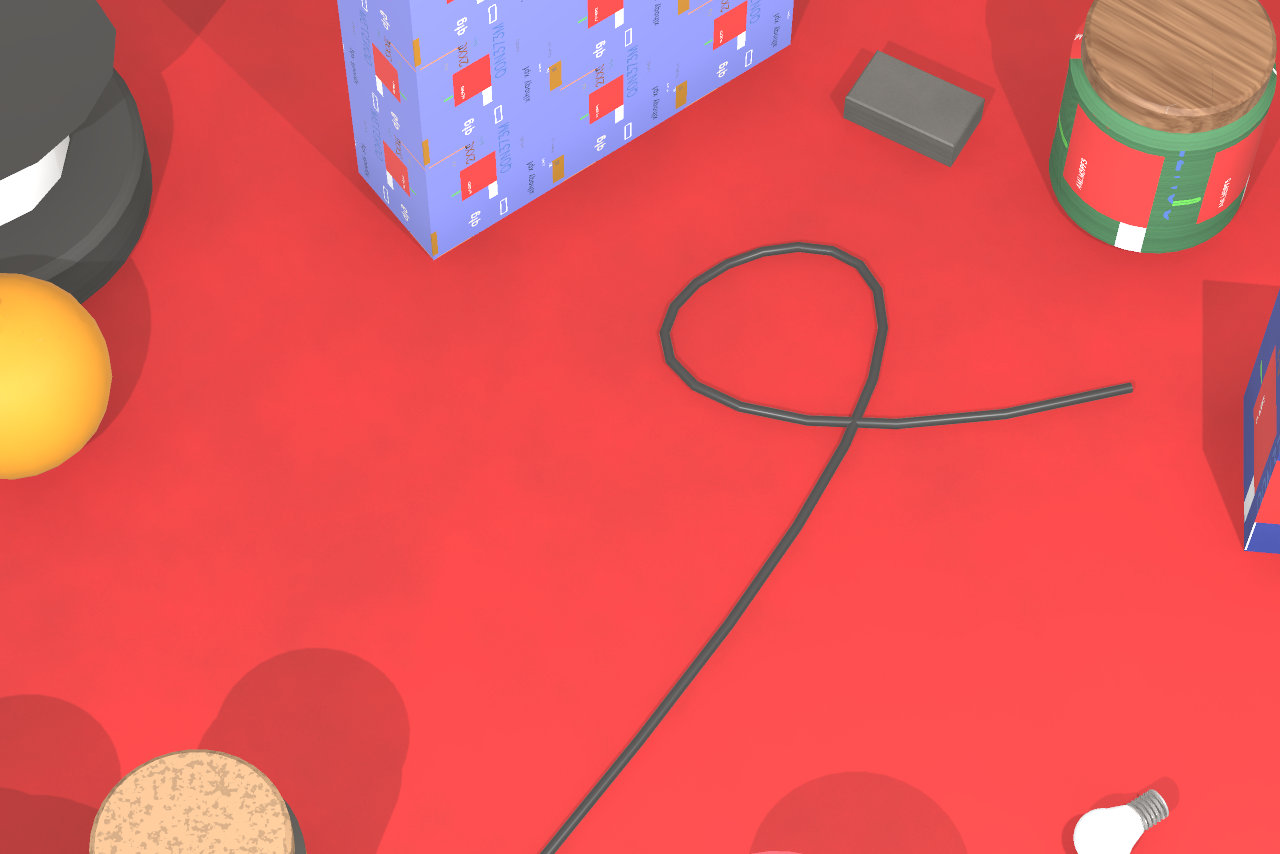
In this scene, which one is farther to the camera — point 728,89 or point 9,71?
point 728,89

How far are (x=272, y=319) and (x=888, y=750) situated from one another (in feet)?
0.994

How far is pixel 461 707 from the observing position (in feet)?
3.812

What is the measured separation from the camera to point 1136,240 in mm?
1253

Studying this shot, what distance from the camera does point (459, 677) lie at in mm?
1168

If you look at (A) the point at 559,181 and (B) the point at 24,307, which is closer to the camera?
(B) the point at 24,307

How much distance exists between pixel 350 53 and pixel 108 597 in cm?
22.8

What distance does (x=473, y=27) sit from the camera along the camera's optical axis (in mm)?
1156

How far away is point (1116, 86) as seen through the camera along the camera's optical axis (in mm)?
1189

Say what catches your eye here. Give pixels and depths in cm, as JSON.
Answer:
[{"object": "bulb", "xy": [1119, 825], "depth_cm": 111.7}, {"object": "block", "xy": [913, 108], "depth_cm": 128.3}]

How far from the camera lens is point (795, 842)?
1135 millimetres

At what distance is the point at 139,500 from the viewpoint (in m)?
1.206

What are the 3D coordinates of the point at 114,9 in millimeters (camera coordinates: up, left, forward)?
(177, 223, 1326)

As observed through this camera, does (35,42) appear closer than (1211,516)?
Yes

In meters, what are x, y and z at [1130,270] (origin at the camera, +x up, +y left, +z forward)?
(0.063, -0.198, 1.262)

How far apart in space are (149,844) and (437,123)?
315 mm

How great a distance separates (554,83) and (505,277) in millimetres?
86

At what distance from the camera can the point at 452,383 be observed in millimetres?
1233
